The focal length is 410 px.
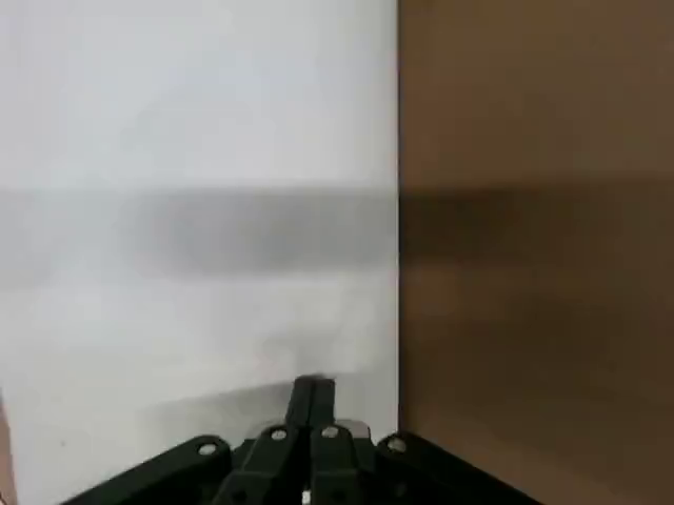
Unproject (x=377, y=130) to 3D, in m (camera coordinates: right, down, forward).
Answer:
(0.016, -0.049, 0.163)

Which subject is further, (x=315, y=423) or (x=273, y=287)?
(x=273, y=287)

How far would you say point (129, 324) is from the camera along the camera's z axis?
0.14 metres

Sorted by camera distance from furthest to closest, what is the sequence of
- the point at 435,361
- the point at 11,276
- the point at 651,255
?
the point at 435,361 > the point at 11,276 > the point at 651,255

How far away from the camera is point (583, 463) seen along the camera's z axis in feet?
0.45

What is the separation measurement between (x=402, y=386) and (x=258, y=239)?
9.2cm

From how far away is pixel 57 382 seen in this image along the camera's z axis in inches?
5.54

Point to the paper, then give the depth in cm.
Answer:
(191, 210), 14.5 cm

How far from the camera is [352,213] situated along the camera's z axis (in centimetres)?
16.3

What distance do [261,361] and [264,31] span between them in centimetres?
12.3

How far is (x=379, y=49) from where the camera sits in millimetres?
159

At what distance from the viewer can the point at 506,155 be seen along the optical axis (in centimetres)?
13.5

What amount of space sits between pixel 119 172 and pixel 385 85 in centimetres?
10.4

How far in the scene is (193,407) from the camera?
0.503ft

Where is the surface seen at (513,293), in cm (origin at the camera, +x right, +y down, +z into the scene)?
(6.1, 1.4, 14.2)

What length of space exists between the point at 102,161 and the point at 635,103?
16.2cm

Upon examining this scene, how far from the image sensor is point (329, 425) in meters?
0.11

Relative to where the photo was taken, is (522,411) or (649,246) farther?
(522,411)
